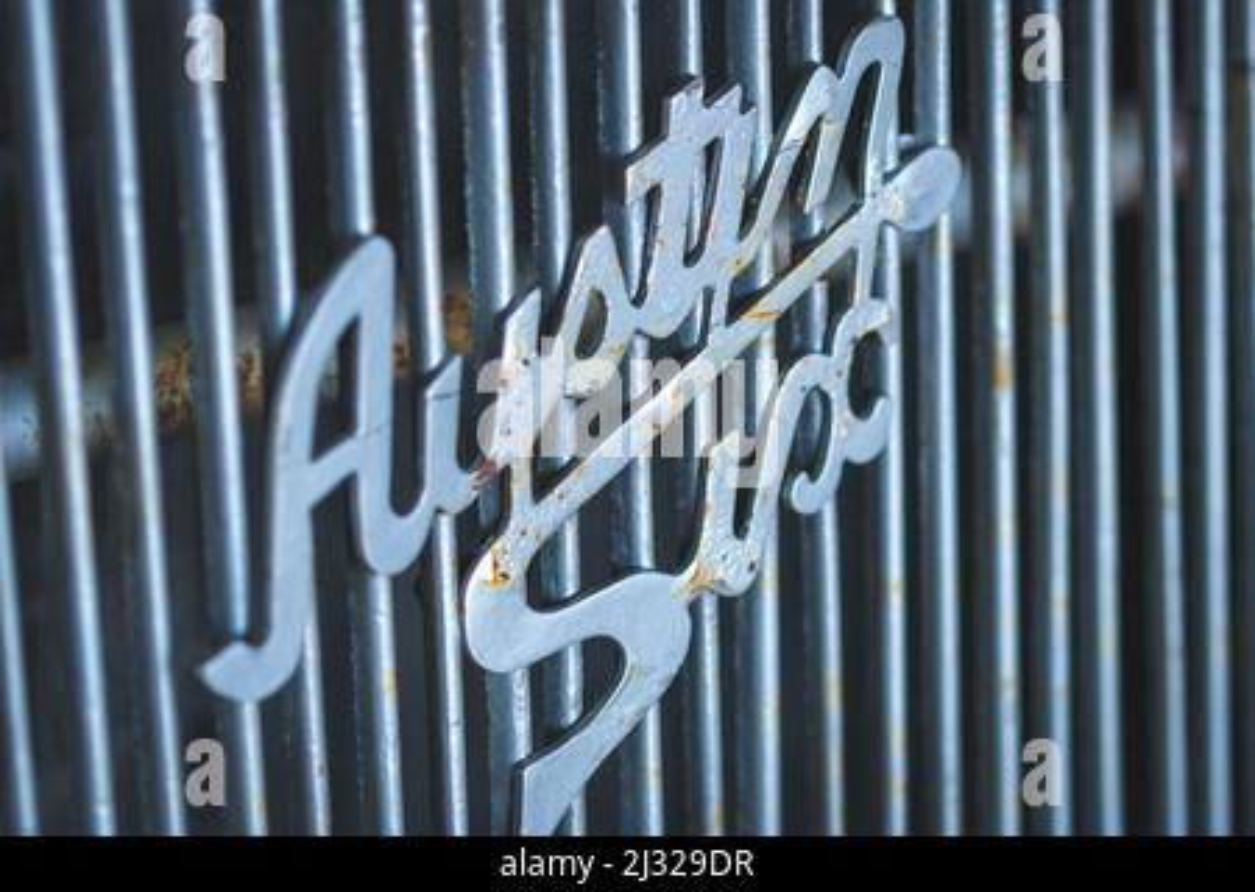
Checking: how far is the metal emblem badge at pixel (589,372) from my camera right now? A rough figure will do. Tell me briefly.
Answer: It's about 80 cm away.
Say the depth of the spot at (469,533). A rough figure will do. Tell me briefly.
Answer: 81 cm, roughly.
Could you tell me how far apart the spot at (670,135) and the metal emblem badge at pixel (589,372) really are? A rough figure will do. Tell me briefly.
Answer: I'd say 5 cm.
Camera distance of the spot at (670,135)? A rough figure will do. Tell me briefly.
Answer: About 81 cm from the camera.
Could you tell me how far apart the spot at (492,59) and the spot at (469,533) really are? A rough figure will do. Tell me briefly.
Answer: Roughly 10 cm in a straight line.
